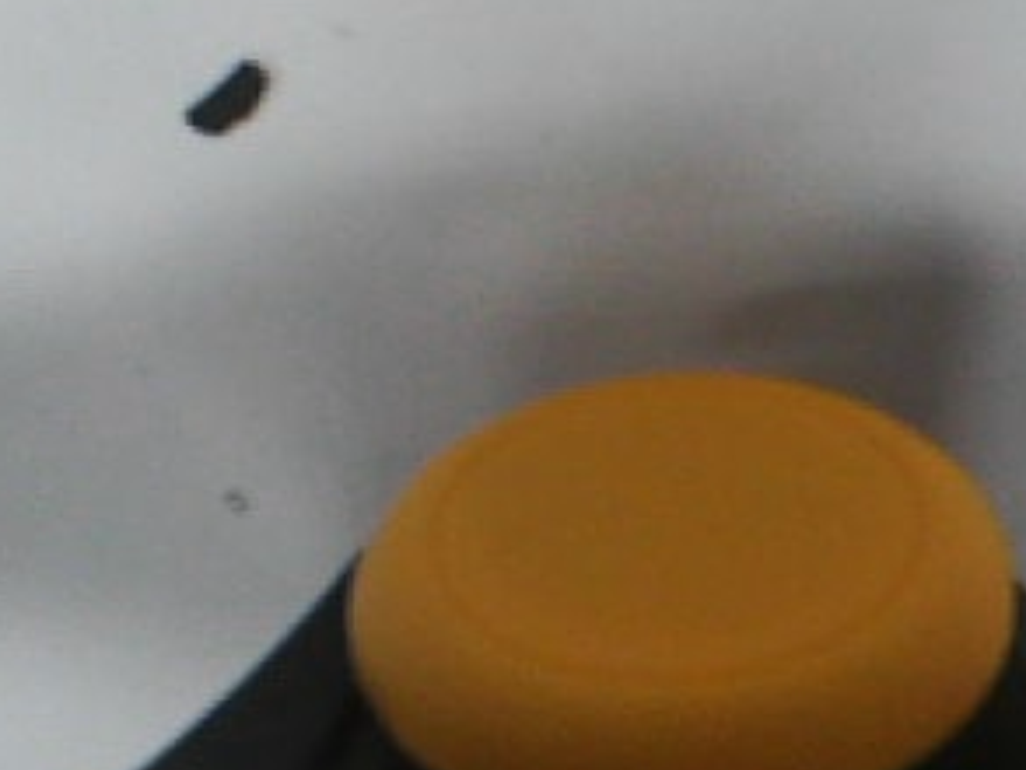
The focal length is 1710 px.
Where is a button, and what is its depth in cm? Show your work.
Location: (681, 607)
Edges: (351, 612), (1013, 612)
Span in the image = 1013 − 351 = 662 px
True span ≈ 3.8 cm
Distance from the camera = focal length × true span / span in the image = 1710 × 3.8 / 662 = 9.8 cm
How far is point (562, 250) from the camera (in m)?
0.116
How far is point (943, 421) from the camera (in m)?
0.125
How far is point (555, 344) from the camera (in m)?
0.119
